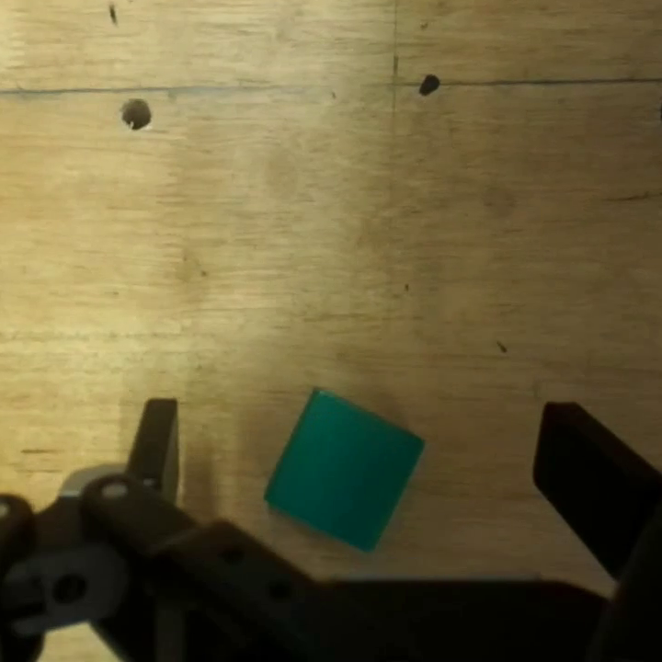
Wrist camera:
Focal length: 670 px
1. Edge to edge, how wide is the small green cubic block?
around 3.3 cm
